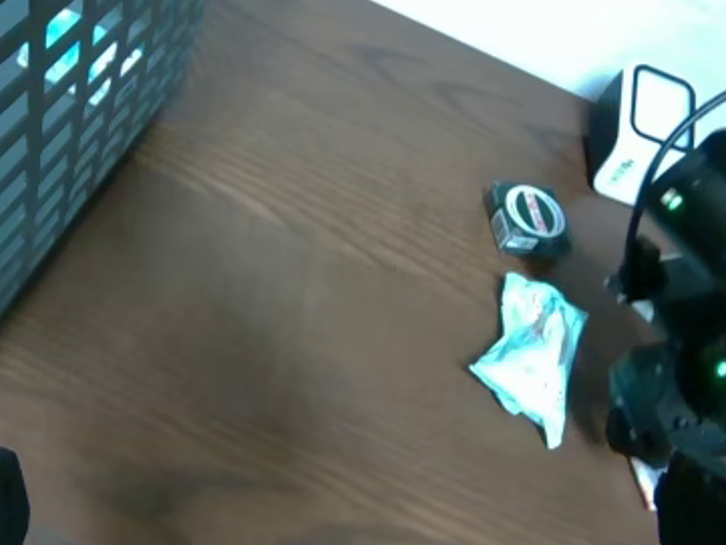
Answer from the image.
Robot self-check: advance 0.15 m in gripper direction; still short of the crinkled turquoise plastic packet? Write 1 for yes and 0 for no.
1
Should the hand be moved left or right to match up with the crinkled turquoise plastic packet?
right
